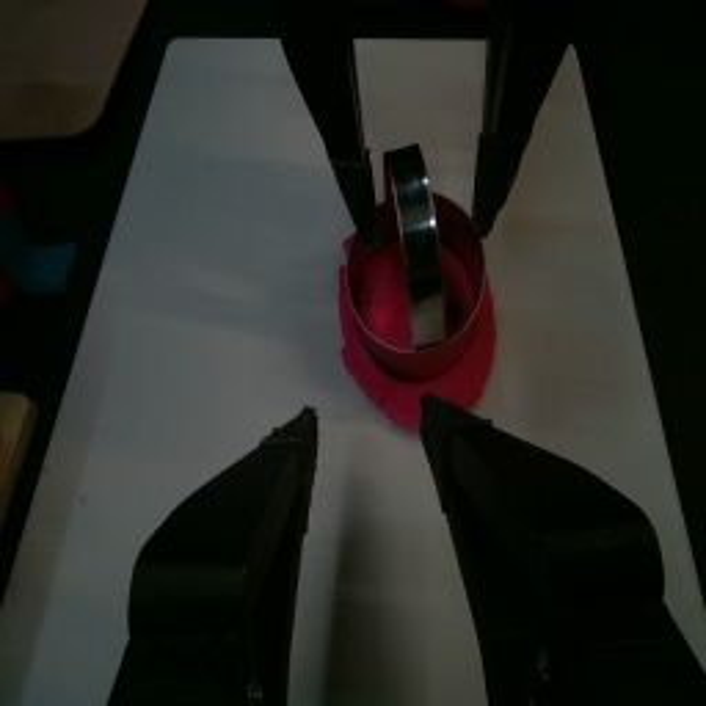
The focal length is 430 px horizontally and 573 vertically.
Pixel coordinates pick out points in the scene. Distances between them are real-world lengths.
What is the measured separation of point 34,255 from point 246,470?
0.193 meters

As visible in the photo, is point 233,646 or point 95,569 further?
point 95,569

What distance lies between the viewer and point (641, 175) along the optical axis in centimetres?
23.6

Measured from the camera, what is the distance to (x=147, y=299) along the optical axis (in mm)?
215

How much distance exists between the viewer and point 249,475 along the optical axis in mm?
99

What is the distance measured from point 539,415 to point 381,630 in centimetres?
9.6

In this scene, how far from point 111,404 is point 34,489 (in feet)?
0.132

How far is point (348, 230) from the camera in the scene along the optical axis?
0.225 m

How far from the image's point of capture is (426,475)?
0.181 meters

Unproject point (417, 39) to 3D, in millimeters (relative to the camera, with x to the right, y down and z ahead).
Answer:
(40, -154, 275)

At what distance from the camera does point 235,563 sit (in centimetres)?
7.2

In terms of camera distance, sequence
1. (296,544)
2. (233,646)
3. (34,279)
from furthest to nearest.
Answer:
(34,279)
(296,544)
(233,646)

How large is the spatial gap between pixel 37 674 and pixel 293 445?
131 mm

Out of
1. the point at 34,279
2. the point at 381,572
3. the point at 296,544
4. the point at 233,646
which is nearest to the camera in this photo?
the point at 233,646

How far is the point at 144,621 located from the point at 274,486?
0.032 meters

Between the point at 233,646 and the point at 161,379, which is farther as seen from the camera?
the point at 161,379

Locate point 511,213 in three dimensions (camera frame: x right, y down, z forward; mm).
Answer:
(82, -58, 227)

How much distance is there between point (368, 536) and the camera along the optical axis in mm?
174

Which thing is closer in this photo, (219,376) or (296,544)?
(296,544)

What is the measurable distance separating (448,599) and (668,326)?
0.146 meters

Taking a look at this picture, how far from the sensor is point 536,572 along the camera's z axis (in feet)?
0.248

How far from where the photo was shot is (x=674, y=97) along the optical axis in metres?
0.256

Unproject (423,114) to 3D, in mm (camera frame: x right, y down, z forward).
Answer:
(40, -108, 253)
